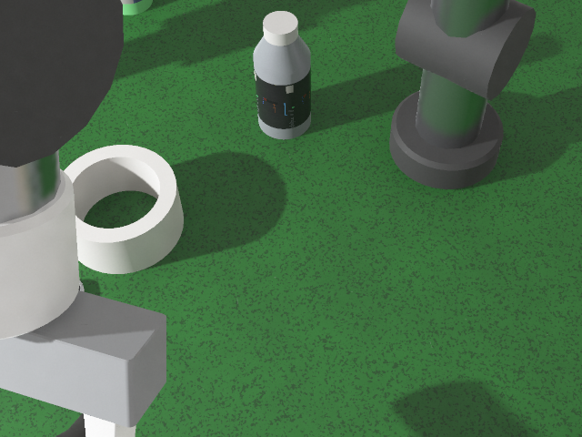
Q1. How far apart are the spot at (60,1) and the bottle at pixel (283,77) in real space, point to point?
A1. Approx. 18.3 in

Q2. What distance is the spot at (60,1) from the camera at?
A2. Approx. 11.2 in

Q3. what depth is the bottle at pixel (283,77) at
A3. Approx. 29.2 in

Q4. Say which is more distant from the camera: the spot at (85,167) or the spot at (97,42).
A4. The spot at (85,167)

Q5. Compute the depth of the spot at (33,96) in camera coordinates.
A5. Approx. 11.6 in

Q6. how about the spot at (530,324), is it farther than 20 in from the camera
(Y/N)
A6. Y

